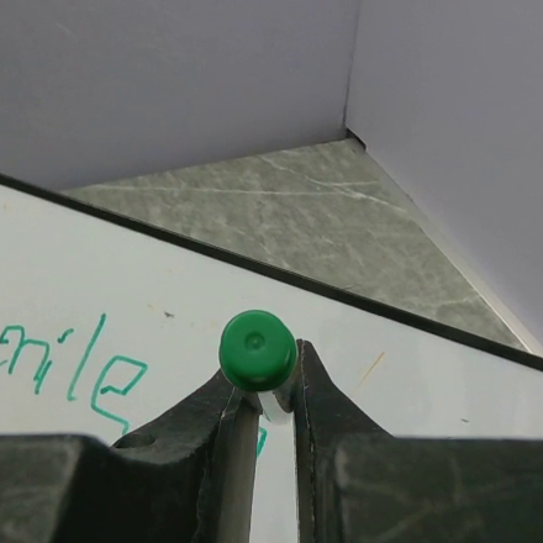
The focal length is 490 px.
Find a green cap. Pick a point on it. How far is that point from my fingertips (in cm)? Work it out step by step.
Where the fingertips would meet: pixel (277, 353), depth: about 14.9 cm
Green cap: pixel (256, 346), depth: about 9.1 cm
Forward = object depth - fingertip depth = 9.1 - 14.9 = -5.8 cm
Right of the fingertips: about -0.2 cm
Down from the fingertips: about -0.9 cm
Straight-line distance = sqrt(forward^2 + right^2 + down^2) = sqrt((-5.8)^2 + (-0.2)^2 + (-0.9)^2) = 5.9 cm
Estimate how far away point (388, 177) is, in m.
0.68
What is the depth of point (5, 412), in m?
0.26
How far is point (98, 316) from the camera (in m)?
0.25
